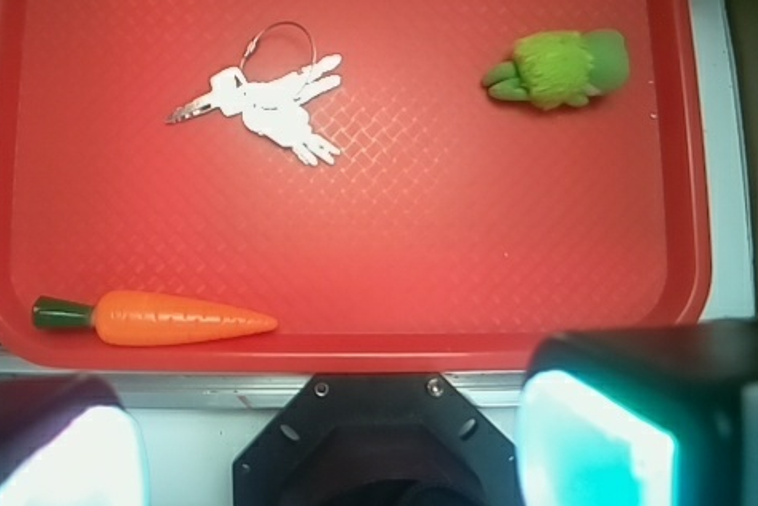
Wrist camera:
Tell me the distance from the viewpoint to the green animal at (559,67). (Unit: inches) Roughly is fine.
11 in

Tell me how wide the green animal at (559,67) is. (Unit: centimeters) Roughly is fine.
4 cm

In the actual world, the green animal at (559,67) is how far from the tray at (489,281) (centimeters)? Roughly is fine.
12 cm

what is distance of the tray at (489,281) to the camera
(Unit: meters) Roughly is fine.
0.30 m

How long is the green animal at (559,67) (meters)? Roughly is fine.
0.07 m

